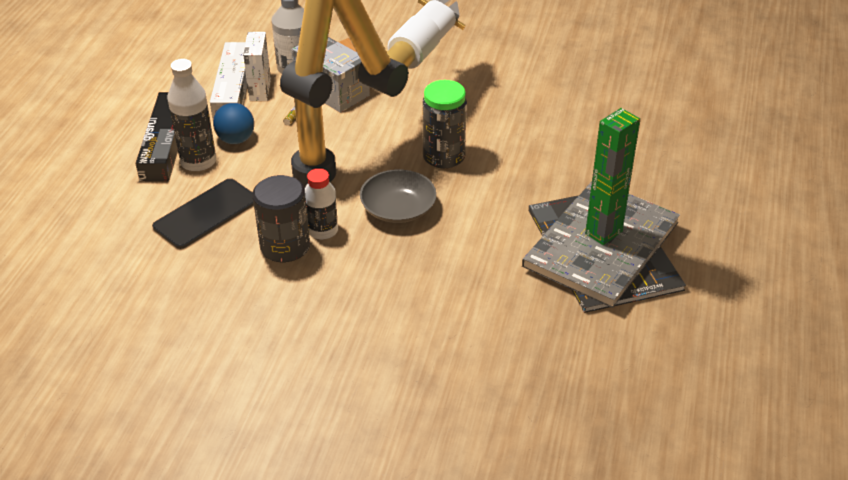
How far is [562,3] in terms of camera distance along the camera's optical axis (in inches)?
84.12

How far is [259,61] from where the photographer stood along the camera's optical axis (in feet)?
6.072

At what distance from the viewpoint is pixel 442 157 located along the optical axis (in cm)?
174.9

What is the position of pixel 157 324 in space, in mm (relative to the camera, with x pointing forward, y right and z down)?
(1527, -366, 116)

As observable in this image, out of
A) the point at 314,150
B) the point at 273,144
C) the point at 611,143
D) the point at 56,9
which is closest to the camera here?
the point at 611,143

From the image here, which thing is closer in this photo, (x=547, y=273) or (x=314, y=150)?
(x=547, y=273)

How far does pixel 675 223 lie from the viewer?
1.651m

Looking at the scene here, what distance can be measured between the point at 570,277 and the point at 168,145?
0.672 meters

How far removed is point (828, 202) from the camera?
1.708 m

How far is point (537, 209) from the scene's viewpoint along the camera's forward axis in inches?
66.23

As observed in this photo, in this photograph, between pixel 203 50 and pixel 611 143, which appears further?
pixel 203 50

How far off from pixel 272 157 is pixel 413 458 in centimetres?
63.3

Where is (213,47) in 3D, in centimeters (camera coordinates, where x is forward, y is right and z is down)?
(202.9, -38.4, -35.1)

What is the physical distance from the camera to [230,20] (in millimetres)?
2096

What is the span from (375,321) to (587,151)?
500 mm

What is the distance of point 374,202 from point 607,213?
36.4cm

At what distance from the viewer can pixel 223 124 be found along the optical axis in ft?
5.821
